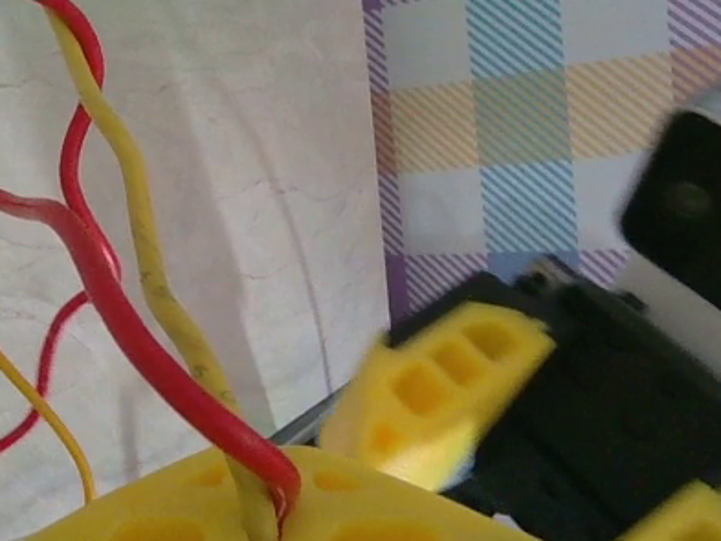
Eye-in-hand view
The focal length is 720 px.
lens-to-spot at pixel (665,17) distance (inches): 25.6
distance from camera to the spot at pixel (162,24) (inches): 16.2
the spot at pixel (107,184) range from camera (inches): 14.7
